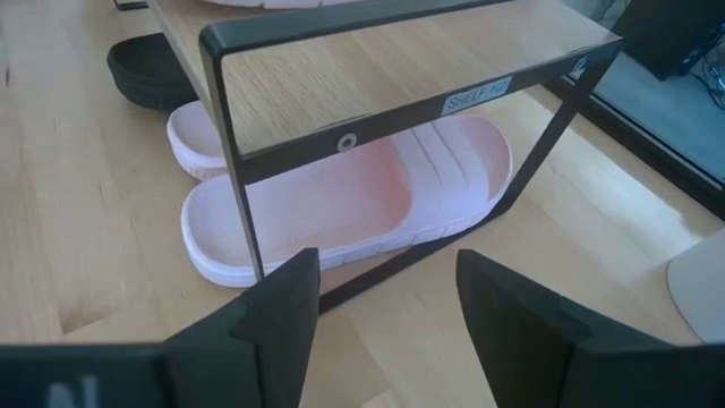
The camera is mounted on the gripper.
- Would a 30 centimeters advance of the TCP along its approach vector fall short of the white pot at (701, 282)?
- no
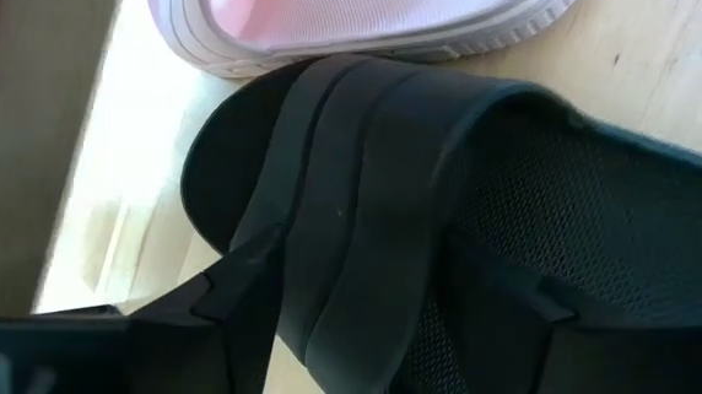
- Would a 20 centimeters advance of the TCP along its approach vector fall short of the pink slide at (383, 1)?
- no
